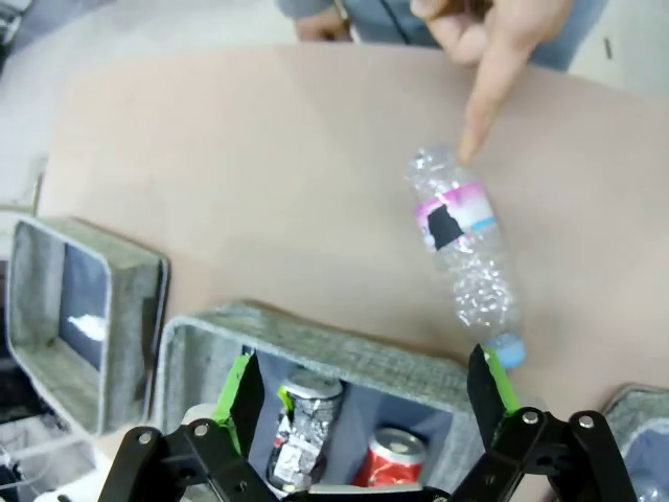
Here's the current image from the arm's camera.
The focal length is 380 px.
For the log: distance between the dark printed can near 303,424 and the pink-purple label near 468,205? 21.6 cm
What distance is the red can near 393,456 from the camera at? 26.5 cm
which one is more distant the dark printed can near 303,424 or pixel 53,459 Pixel 53,459
